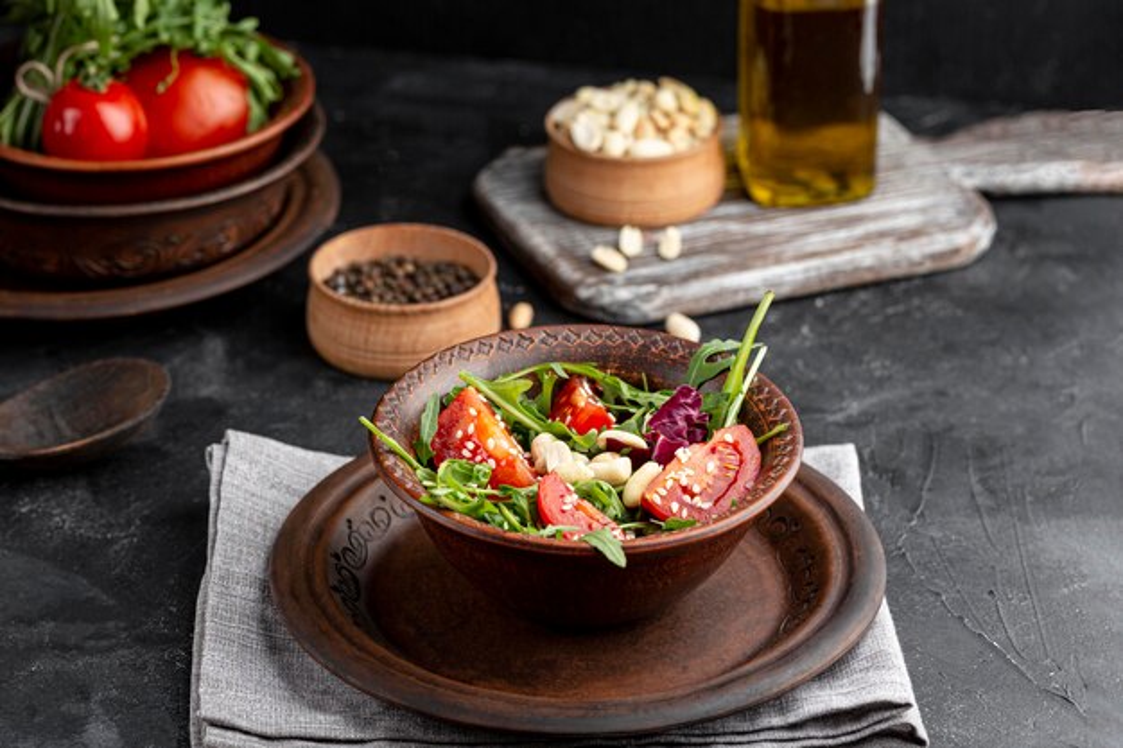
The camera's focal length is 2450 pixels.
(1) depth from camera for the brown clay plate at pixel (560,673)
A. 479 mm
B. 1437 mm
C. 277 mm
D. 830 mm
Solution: D. 830 mm
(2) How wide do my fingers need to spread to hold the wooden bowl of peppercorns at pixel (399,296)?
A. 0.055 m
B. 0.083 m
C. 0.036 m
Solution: B. 0.083 m
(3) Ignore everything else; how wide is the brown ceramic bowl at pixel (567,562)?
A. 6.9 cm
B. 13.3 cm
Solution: B. 13.3 cm
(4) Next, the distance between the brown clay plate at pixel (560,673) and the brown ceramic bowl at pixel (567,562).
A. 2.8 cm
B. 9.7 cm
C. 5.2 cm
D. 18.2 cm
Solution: C. 5.2 cm
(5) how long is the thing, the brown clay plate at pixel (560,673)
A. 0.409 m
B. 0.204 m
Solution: B. 0.204 m
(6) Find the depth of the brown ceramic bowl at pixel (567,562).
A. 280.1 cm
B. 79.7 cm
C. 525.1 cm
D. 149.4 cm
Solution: B. 79.7 cm
